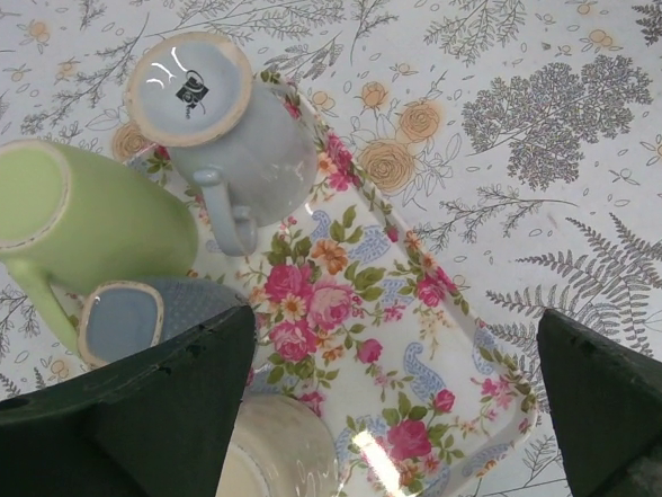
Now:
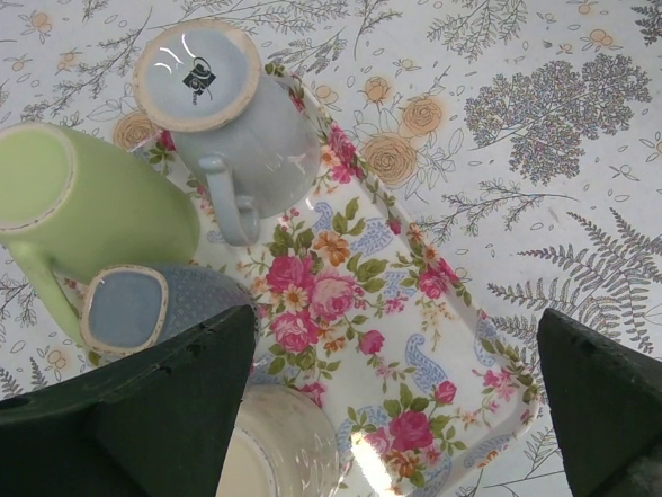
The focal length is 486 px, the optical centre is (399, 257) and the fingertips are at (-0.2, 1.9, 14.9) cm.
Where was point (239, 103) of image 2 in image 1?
[231, 117]
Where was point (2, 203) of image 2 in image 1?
out of view
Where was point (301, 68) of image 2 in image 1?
[297, 74]
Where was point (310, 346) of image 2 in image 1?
[308, 355]
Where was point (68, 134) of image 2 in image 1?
[63, 151]
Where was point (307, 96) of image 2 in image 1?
[304, 103]
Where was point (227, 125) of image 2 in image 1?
[221, 138]
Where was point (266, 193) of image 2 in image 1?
[263, 202]
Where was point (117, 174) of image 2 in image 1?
[113, 187]
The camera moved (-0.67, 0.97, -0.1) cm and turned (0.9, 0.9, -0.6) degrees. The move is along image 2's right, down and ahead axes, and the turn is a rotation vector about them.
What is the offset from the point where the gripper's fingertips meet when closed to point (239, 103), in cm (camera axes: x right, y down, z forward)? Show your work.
In image 1: (231, 117)
Lens distortion: small
With the camera's turn undone = (231, 117) rotated by (-0.9, -0.9, 0.6) degrees = (225, 123)
Disparity in y = 123 - 103 = 20 px
Pixels from centre = 123 - 257 = -134 px
Depth = (focal length * move down - pixels from centre * move ahead) / disparity = (486 * 0.97 - (-134) * (-0.1)) / 20 = (471.42 - 13.4) / 20 = 458.02 / 20 = 22.9 cm
Right of the camera = (x - centre x) * depth / focal length = (239 - 399) * 22.9 / 486 = -7.5 cm
Down from the camera = (y - centre y) * depth / focal length = (103 - 257) * 22.9 / 486 = -7.3 cm
Offset = (right, down, depth) - fingertips = (-7.5, -7.3, 22.9) - (-0.2, 1.9, 14.9) = (-7.3, -9.2, 8.0) cm
Is that point where the fingertips would close? no
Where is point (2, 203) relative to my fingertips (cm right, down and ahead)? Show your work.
In image 1: out of view, so can't triangulate
Depth by eye ≈ 22.4 cm
Right of the camera ≈ -18.6 cm
Down from the camera ≈ -2.5 cm
Offset = (right, down, depth) - fingertips = (-18.6, -2.5, 22.4) - (-0.2, 1.9, 14.9) = (-18.4, -4.4, 7.5) cm
Is that point where the fingertips would close? no
